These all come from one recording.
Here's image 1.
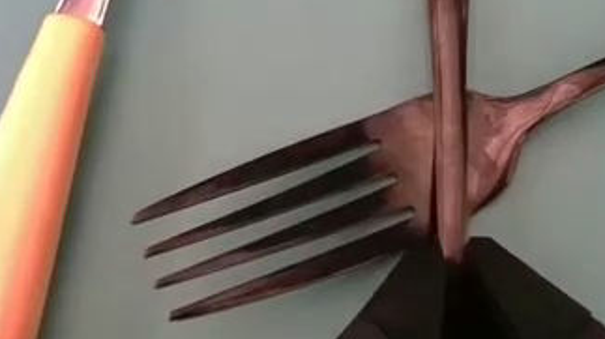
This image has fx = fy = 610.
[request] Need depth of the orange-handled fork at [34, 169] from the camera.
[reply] That's 10.5 cm.
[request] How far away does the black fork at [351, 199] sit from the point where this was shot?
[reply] 10.5 cm.
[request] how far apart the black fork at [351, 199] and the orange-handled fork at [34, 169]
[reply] Around 5.2 cm.
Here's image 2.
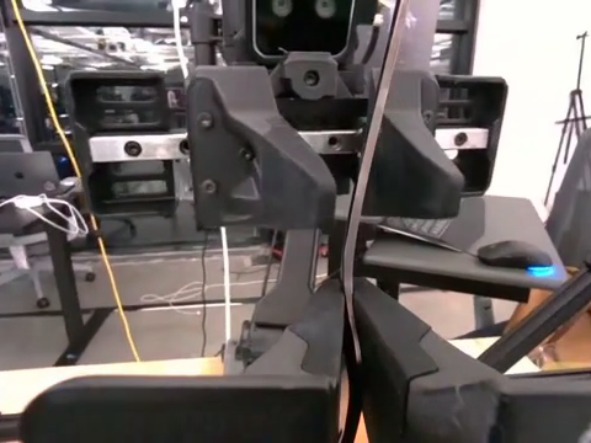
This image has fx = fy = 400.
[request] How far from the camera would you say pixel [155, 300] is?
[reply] Somewhere near 240.8 cm.
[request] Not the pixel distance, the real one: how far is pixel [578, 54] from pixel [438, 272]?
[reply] approx 310.3 cm
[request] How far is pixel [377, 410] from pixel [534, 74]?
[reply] Estimated: 357.6 cm.
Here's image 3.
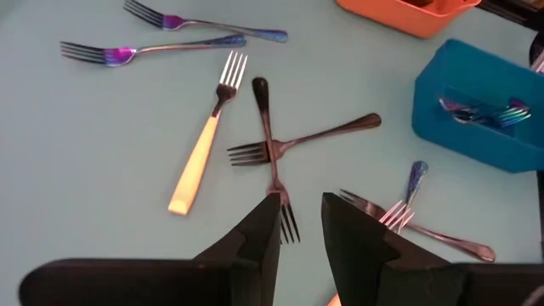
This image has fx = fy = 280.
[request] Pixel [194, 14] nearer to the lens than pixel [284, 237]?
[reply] Nope
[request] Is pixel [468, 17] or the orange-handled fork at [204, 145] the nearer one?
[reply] Should be the orange-handled fork at [204, 145].
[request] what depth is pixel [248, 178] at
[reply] It's about 29.8 cm away.
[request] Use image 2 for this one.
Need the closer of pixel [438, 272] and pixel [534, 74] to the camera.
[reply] Pixel [438, 272], I think.
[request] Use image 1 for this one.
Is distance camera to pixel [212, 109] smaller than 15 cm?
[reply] Yep
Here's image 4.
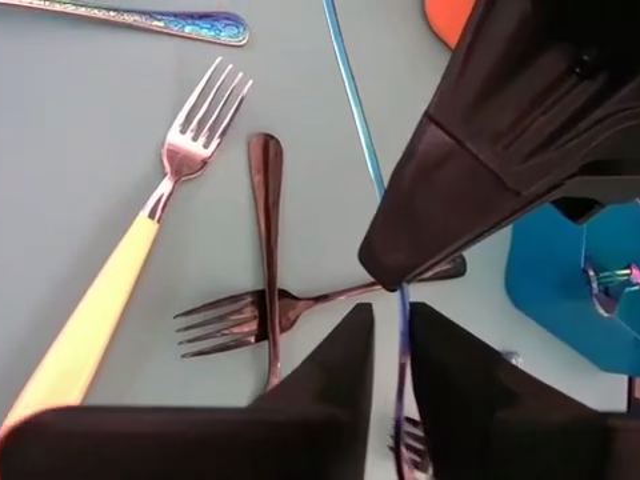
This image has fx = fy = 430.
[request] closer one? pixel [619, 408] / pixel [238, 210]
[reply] I'd say pixel [238, 210].
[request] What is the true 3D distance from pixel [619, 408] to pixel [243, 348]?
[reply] They're about 37.0 cm apart.
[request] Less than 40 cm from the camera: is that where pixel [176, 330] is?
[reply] Yep
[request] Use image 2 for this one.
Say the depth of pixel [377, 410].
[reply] Roughly 7.4 cm from the viewpoint.
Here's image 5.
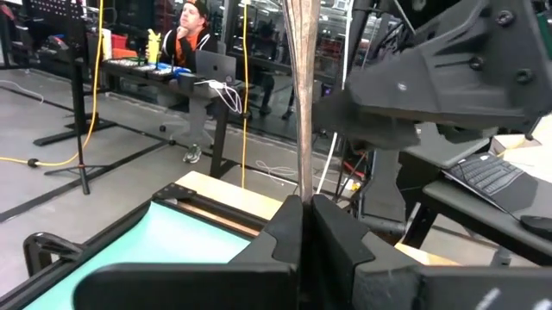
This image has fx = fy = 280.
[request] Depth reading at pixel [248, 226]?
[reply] 51.7 cm.
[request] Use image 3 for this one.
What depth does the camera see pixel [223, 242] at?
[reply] 6.6 cm from the camera.
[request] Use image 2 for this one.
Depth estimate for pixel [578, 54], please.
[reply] Roughly 285.3 cm.
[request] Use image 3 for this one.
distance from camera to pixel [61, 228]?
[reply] 24.5 cm from the camera.
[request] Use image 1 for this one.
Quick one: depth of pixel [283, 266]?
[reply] Maybe 10.3 cm.
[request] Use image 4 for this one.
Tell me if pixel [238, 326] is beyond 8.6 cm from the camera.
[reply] Yep
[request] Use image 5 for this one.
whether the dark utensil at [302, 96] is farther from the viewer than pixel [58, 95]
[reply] Nope
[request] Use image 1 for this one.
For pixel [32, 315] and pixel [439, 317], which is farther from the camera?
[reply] Pixel [32, 315] lies farther out.
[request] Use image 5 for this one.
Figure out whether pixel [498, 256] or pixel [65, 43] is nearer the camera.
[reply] Going with pixel [498, 256].
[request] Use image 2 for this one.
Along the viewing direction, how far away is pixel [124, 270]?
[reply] It's about 281.3 cm away.
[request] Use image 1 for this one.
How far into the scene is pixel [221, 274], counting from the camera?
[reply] Its depth is about 10.4 cm.
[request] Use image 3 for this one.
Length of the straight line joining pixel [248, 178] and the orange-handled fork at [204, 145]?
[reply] Just about 5.8 cm.
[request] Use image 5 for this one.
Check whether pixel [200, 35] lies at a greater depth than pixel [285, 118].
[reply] Nope
